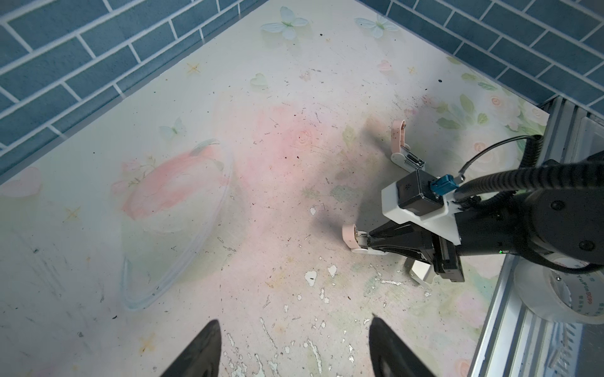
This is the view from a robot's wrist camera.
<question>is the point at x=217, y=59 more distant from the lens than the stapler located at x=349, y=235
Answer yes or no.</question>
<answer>yes</answer>
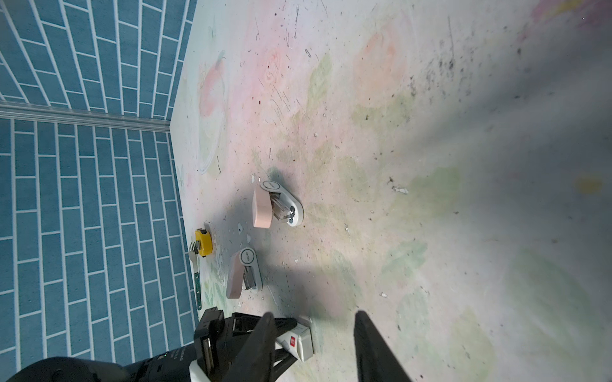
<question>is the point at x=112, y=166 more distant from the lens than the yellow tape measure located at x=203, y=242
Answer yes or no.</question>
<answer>yes</answer>
